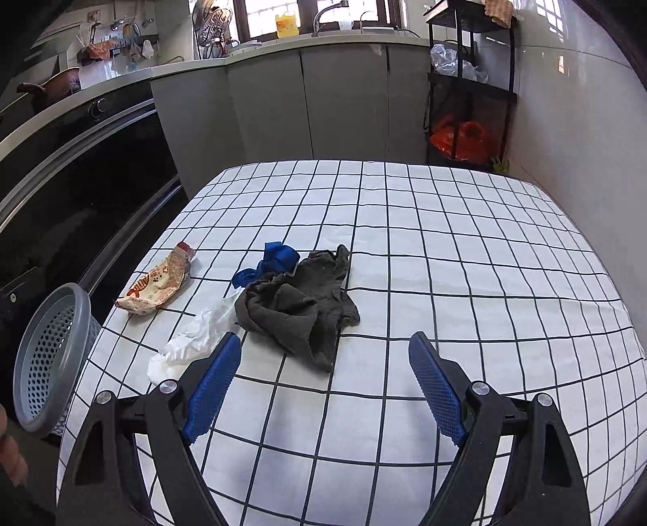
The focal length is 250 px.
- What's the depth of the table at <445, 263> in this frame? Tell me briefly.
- Approximately 23.1 centimeters.
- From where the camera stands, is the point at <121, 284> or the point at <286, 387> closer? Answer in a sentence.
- The nearer one is the point at <286, 387>.
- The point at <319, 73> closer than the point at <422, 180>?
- no
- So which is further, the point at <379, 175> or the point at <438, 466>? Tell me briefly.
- the point at <379, 175>
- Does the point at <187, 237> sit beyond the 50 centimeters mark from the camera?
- no
